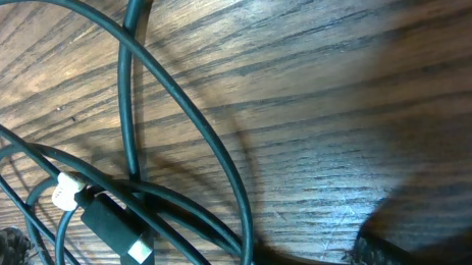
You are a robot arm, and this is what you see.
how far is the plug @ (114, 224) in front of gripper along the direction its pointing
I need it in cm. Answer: It's 1.9 centimetres.
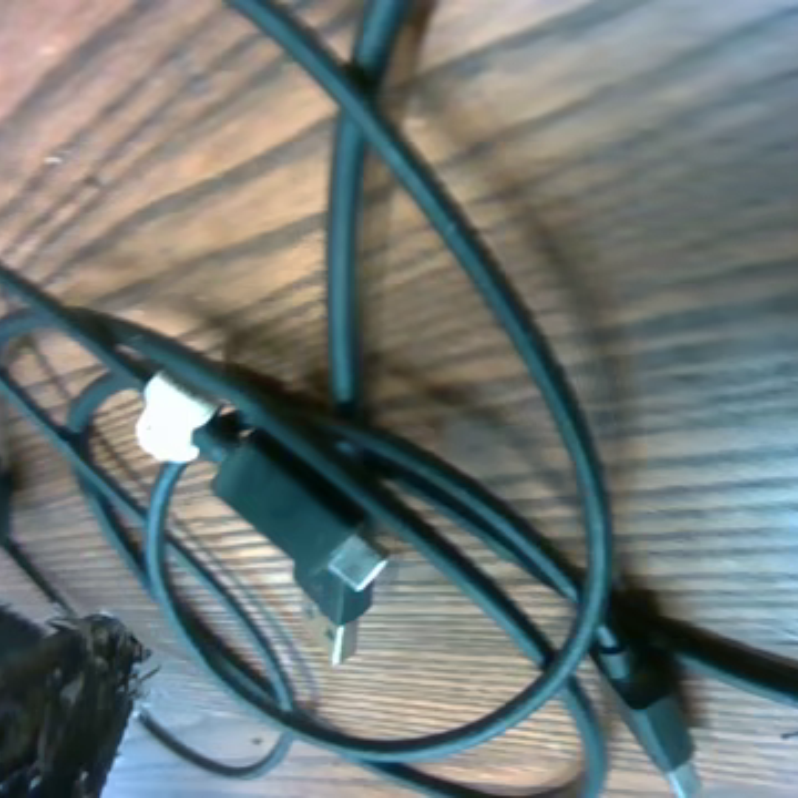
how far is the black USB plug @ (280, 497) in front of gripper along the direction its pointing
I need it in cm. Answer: It's 2.6 centimetres.
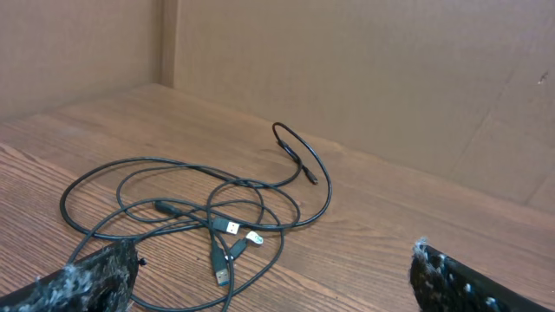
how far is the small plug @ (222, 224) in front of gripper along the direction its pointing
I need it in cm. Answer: It's 19.1 centimetres.
